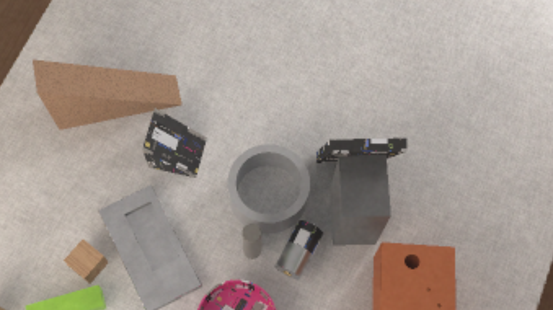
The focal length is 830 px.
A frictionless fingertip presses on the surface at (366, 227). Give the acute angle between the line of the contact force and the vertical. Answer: 90 deg
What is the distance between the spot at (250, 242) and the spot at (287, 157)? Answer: 121 mm
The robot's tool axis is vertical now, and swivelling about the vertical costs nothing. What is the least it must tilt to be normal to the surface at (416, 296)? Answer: 0 deg
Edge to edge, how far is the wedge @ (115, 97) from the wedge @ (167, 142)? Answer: 24 mm
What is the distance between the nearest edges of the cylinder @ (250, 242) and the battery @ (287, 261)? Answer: 23 mm
